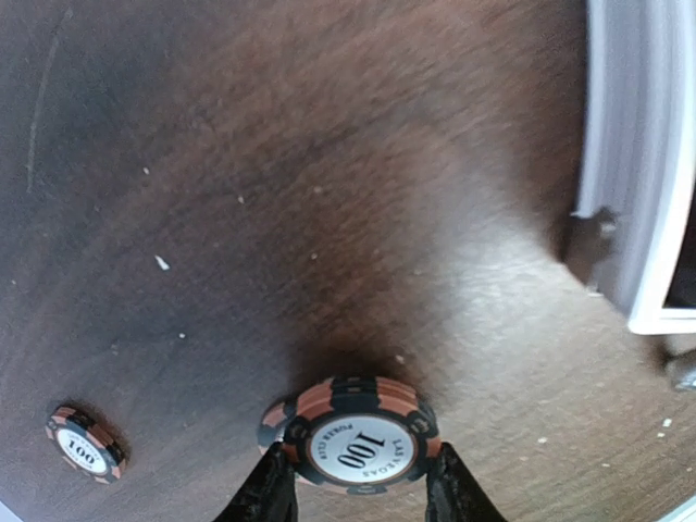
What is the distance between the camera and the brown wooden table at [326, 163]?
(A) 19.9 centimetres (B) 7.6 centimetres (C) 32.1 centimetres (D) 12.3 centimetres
(B)
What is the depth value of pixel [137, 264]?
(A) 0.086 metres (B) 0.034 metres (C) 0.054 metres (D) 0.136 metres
(A)
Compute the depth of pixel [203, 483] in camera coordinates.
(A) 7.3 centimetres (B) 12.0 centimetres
(B)
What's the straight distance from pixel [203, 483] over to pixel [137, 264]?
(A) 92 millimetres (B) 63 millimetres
(A)
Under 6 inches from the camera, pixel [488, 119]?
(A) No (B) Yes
(B)
